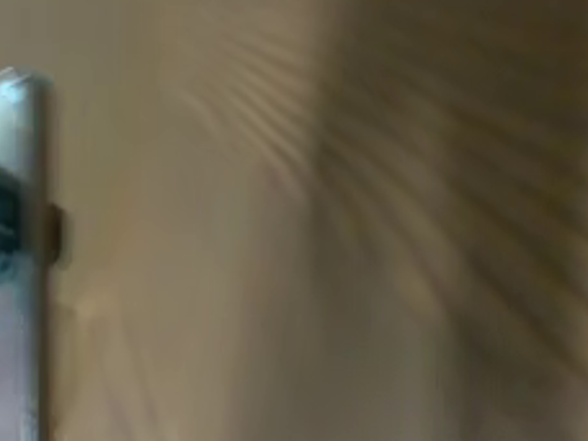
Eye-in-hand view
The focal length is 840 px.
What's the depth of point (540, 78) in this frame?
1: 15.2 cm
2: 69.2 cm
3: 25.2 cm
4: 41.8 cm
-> 3
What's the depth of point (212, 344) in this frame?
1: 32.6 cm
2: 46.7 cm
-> 2
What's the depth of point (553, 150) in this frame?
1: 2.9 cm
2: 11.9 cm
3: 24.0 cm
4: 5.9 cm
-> 3
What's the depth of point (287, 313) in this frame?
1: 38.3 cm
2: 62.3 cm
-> 1
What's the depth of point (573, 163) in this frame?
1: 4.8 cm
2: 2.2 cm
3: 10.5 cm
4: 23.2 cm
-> 4
